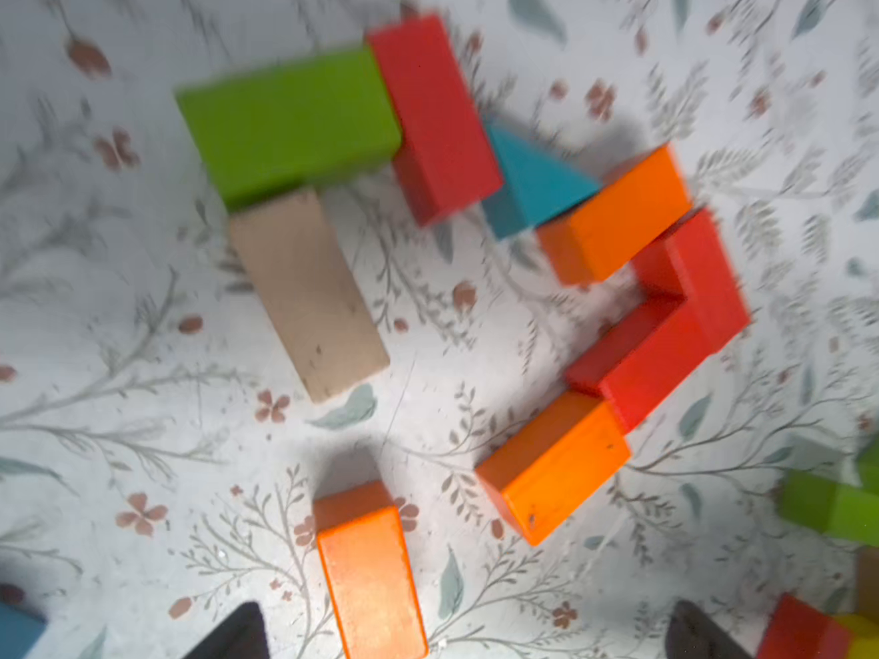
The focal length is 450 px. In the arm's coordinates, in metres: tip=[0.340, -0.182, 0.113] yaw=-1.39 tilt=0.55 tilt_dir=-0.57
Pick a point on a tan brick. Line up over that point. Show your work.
Tan brick: pixel (310, 290)
Spot straight below the gripper: (386, 504)
Offset right in the picture ≈ -0.025 m
Offset up in the picture ≈ 0.071 m
Picture right, in the arm's axes = (cos(yaw), sin(yaw)) = (cos(-1.39), sin(-1.39)) = (0.180, -0.984)
Picture up, in the arm's axes = (-sin(yaw), cos(yaw)) = (0.984, 0.180)
Move = offset right × picture right + offset up × picture up = -0.025 × (0.180, -0.984) + 0.071 × (0.984, 0.180) = (0.065, 0.037) m
New position = tip + move = (0.340, -0.182) + (0.065, 0.037) = (0.405, -0.145) m
Distance to move = √(0.065² + 0.037²) = 0.075 m
Already lined up (within 0.02 m)? 0.075 ≥ 0.02, so no
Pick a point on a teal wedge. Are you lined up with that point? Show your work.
Teal wedge: pixel (538, 178)
Spot straight below the gripper: (386, 504)
Offset right in the picture ≈ 0.058 m
Offset up in the picture ≈ 0.112 m
Picture right, in the arm's axes = (cos(yaw), sin(yaw)) = (cos(-1.39), sin(-1.39)) = (0.180, -0.984)
Picture up, in the arm's axes = (-sin(yaw), cos(yaw)) = (0.984, 0.180)
Move = offset right × picture right + offset up × picture up = 0.058 × (0.180, -0.984) + 0.112 × (0.984, 0.180) = (0.121, -0.037) m
New position = tip + move = (0.340, -0.182) + (0.121, -0.037) = (0.461, -0.219) m
Distance to move = √(0.121² + (-0.037)²) = 0.127 m
Lined up (within 0.02 m)? 0.127 ≥ 0.02, so no
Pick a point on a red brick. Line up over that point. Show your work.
Red brick: pixel (434, 116)
Spot straight below the gripper: (386, 504)
Offset right in the picture ≈ 0.017 m
Offset up in the picture ≈ 0.127 m
Picture right, in the arm's axes = (cos(yaw), sin(yaw)) = (cos(-1.39), sin(-1.39)) = (0.180, -0.984)
Picture up, in the arm's axes = (-sin(yaw), cos(yaw)) = (0.984, 0.180)
Move = offset right × picture right + offset up × picture up = 0.017 × (0.180, -0.984) + 0.127 × (0.984, 0.180) = (0.128, 0.006) m
New position = tip + move = (0.340, -0.182) + (0.128, 0.006) = (0.468, -0.176) m
Distance to move = √(0.128² + 0.006²) = 0.128 m
Already lined up (within 0.02 m)? 0.128 ≥ 0.02, so no
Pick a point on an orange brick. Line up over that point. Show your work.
Orange brick: pixel (372, 580)
Spot straight below the gripper: (386, 504)
Offset right in the picture ≈ -0.005 m
Offset up in the picture ≈ -0.024 m
Picture right, in the arm's axes = (cos(yaw), sin(yaw)) = (cos(-1.39), sin(-1.39)) = (0.180, -0.984)
Picture up, in the arm's axes = (-sin(yaw), cos(yaw)) = (0.984, 0.180)
Move = offset right × picture right + offset up × picture up = -0.005 × (0.180, -0.984) + (-0.024) × (0.984, 0.180) = (-0.025, 0.001) m
New position = tip + move = (0.340, -0.182) + (-0.025, 0.001) = (0.315, -0.181) m
Distance to move = √((-0.025)² + 0.001²) = 0.025 m
Already lined up (within 0.02 m)? 0.025 ≥ 0.02, so no
